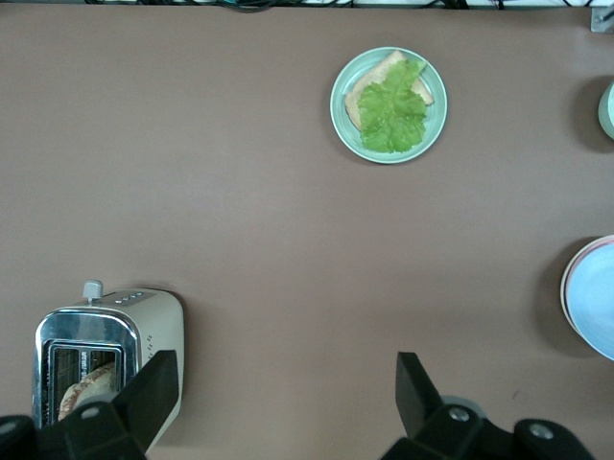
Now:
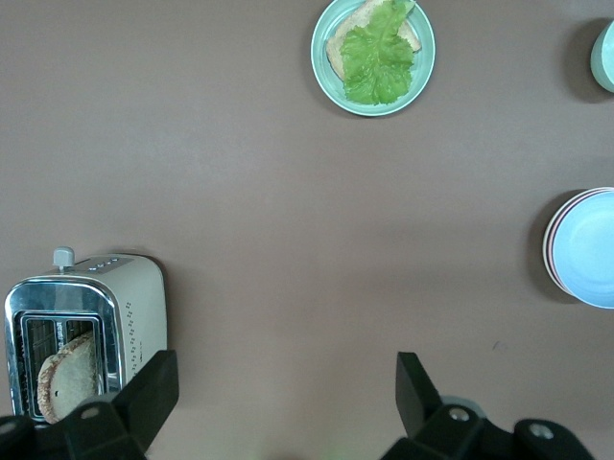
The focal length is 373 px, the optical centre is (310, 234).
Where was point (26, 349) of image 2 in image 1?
[51, 377]
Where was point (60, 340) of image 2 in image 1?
[84, 370]
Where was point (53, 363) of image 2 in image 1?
[75, 392]
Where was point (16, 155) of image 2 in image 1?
[58, 194]
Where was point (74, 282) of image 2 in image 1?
[101, 313]
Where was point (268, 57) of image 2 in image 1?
[290, 108]
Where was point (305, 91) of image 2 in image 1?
[324, 140]
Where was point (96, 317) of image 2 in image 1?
[118, 348]
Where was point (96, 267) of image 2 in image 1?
[121, 300]
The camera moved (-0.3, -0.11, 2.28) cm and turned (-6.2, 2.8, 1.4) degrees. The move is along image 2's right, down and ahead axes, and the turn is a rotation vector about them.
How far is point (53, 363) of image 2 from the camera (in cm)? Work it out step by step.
In image 1: (75, 392)
Lens distortion: small
Without the rotation = (75, 392) rotated by (6.2, -2.8, -1.4) degrees = (62, 356)
Parallax in x = 62 - 53 = 9 px, too small to triangulate
Depth by eye ~ 45.7 cm
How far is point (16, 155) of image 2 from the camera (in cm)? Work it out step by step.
In image 1: (58, 194)
Lens distortion: small
Without the rotation = (58, 194) rotated by (6.2, -2.8, -1.4) degrees = (24, 157)
Parallax in x = 24 - 16 = 8 px, too small to triangulate
Depth by eye ~ 62.1 cm
